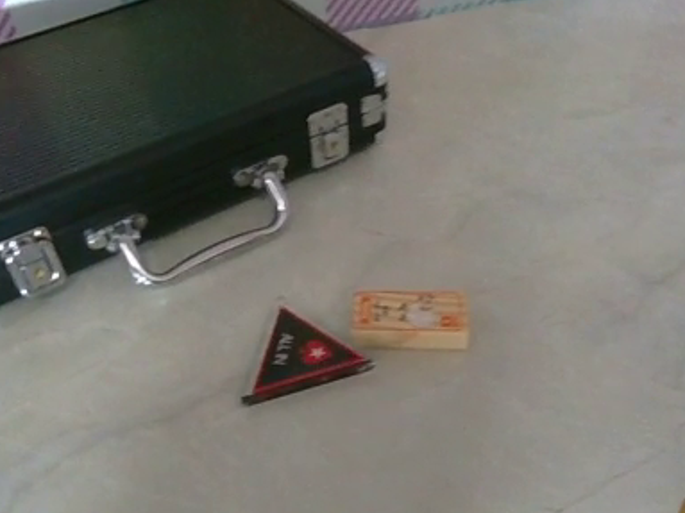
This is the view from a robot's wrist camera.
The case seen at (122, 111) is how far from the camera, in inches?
Approx. 16.5 in.
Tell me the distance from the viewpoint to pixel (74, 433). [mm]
Approx. 336 mm.
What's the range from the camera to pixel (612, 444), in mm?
Approx. 324 mm.
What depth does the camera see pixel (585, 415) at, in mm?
Approx. 335 mm.
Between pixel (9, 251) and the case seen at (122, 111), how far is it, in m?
Approx. 0.109 m.
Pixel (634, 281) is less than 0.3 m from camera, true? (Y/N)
N.
